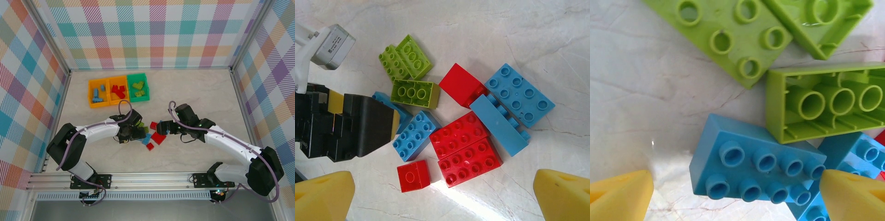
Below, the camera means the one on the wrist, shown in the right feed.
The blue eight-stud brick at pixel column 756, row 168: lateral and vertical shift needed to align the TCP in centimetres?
right by 0.9 centimeters; up by 1.5 centimeters
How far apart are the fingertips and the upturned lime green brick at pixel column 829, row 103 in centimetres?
about 5.8 centimeters
